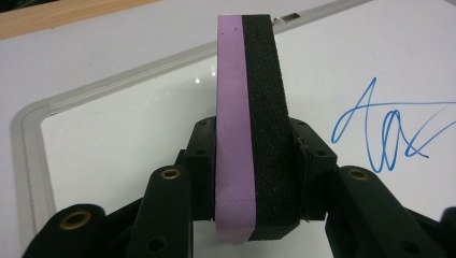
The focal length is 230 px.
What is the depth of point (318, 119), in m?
0.172
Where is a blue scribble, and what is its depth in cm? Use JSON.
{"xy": [392, 134], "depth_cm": 16.7}
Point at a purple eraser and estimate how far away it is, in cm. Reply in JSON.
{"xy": [234, 175], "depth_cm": 8.2}
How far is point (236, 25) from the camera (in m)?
0.114
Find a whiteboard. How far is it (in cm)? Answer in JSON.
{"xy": [375, 51], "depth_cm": 21.7}
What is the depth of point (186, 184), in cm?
6.7
